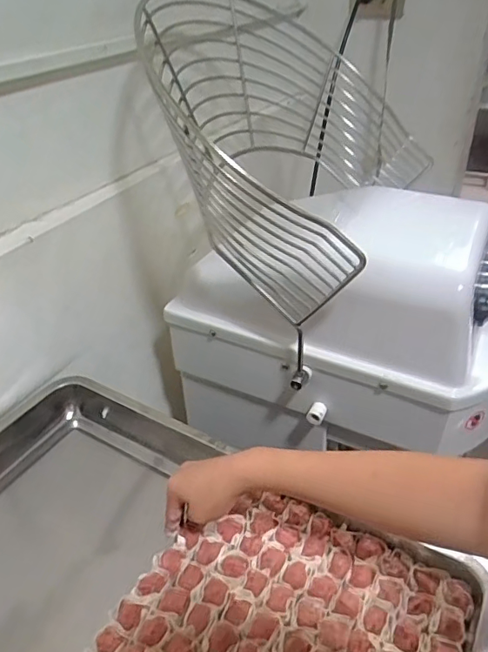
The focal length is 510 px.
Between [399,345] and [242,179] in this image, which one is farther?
[399,345]

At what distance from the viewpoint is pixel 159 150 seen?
0.837m

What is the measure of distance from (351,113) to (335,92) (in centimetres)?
5.1

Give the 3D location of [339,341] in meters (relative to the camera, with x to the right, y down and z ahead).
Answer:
(0.130, 0.021, 0.681)

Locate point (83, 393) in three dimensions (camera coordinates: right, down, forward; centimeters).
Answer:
(-22.1, 9.3, 70.7)

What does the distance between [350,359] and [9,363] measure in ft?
1.468

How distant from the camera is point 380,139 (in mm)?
863

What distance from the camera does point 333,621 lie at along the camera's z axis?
18.45 inches

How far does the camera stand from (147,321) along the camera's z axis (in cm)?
89.1

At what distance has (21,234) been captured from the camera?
0.642 metres

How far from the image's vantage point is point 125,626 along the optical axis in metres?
0.477

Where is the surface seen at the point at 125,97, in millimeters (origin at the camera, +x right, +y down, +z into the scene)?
(-177, -342, 750)

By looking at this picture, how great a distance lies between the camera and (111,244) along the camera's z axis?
0.777m

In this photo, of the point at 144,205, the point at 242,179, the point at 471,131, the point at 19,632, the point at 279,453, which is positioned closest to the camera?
the point at 279,453

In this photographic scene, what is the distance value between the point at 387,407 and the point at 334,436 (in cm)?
12.2

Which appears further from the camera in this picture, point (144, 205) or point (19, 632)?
point (19, 632)

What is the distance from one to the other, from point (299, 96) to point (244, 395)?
0.524 meters

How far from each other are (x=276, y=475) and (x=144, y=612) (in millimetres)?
185

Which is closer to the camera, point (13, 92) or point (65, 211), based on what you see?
point (13, 92)

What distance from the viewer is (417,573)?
0.495 meters

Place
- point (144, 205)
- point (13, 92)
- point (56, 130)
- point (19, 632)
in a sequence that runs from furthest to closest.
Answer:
point (19, 632) > point (144, 205) > point (56, 130) > point (13, 92)

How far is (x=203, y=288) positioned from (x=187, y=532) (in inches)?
14.03

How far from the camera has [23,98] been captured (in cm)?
61.1
